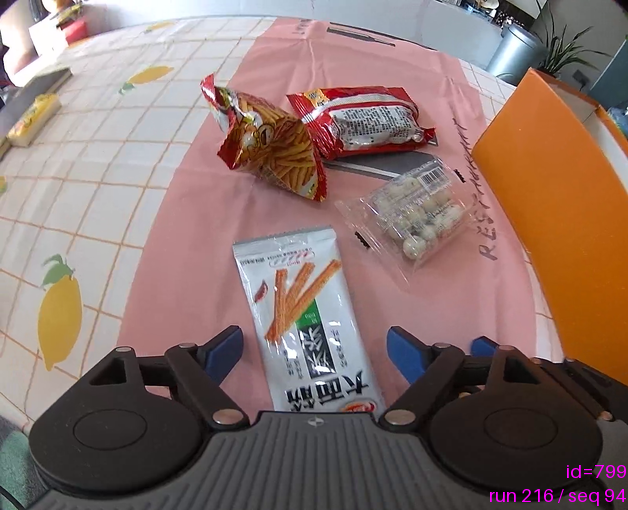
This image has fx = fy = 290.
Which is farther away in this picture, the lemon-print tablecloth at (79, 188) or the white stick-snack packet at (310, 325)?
The lemon-print tablecloth
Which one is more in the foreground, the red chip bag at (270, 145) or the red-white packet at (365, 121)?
The red chip bag
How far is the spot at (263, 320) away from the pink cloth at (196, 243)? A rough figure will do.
3 inches
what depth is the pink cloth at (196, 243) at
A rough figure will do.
7 inches
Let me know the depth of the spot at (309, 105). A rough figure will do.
9 inches
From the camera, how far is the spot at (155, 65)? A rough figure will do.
10 inches
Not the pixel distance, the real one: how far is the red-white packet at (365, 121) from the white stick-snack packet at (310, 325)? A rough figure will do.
6 inches
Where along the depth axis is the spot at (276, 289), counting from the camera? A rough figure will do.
6 inches
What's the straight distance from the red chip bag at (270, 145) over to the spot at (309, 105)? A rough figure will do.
4 inches
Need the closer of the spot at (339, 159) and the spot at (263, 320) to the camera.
The spot at (263, 320)
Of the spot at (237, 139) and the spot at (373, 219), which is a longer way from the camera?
The spot at (373, 219)
